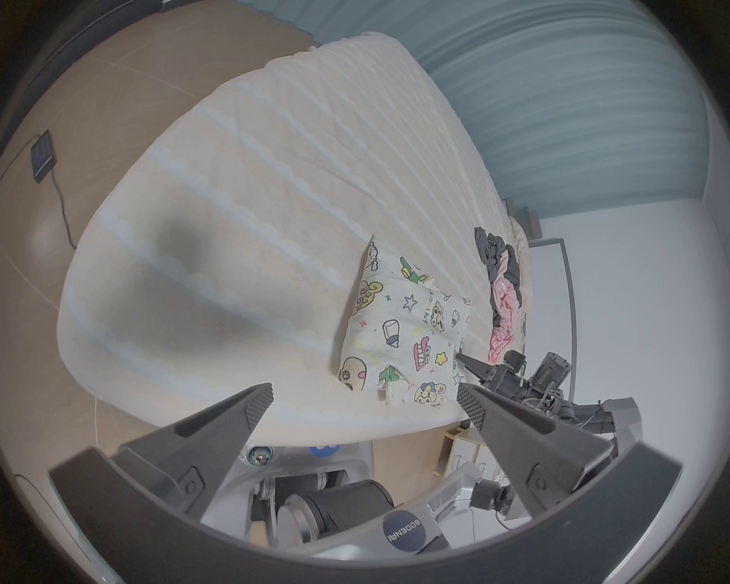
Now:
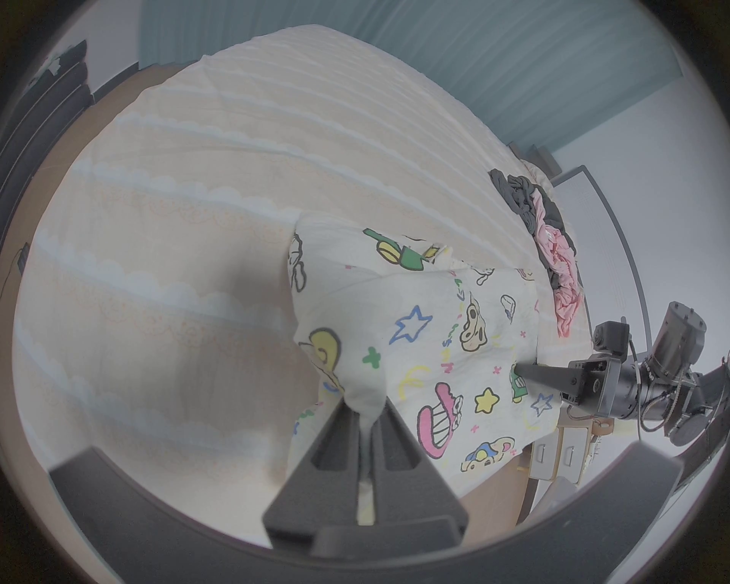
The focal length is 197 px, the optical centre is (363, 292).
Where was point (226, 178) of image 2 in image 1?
[340, 201]
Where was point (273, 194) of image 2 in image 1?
[361, 222]
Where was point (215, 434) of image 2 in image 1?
[316, 339]
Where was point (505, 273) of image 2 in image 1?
[457, 298]
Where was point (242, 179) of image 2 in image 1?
[347, 206]
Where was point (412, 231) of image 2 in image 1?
[416, 263]
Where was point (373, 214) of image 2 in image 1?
[401, 248]
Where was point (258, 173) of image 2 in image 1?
[355, 205]
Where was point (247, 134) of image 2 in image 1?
[350, 169]
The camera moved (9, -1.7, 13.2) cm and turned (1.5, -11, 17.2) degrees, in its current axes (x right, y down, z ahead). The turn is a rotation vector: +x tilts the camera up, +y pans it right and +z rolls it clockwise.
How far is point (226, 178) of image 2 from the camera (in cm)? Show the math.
In image 1: (340, 201)
Lens distortion: too large to triangulate
Depth by eye ≈ 12.2 cm
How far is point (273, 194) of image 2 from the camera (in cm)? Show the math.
In image 1: (361, 222)
Lens distortion: too large to triangulate
Depth by eye ≈ 13.6 cm
